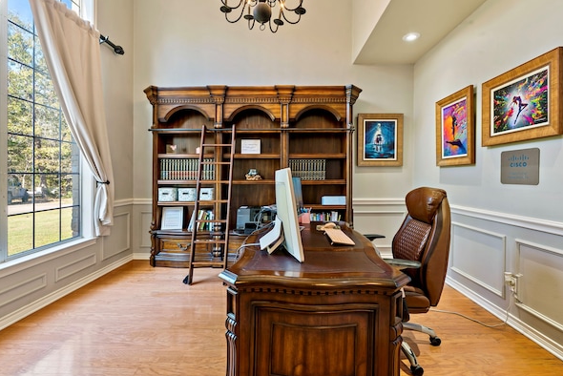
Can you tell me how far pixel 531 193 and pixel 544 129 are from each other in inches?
18.0

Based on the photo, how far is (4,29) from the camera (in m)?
2.22

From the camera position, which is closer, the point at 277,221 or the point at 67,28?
the point at 277,221

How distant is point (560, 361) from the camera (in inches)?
67.6

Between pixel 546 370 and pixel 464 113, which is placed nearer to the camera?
pixel 546 370

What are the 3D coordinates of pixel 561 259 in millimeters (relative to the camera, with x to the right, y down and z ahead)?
(1817, 461, 1754)

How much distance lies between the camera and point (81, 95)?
8.85 ft

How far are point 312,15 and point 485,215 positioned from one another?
10.8ft

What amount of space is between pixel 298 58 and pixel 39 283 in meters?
3.79

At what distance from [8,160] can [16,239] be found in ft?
2.15

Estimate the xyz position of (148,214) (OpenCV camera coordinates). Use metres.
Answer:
(-1.86, 0.37, 3.91)

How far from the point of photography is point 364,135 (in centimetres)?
379

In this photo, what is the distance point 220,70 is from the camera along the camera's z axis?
385cm

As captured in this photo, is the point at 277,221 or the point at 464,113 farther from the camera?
the point at 464,113

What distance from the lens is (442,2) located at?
2.37 metres

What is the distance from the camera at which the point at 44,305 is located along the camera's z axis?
8.09 ft

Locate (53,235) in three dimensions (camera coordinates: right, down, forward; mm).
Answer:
(-2224, 463, 2742)

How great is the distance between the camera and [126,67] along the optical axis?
372 cm

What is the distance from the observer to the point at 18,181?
7.83ft

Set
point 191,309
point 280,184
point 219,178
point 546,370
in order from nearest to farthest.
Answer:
point 280,184, point 546,370, point 191,309, point 219,178

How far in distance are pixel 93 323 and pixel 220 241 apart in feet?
4.51

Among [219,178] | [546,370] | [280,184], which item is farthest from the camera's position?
[219,178]

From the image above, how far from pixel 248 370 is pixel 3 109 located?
2.71 meters
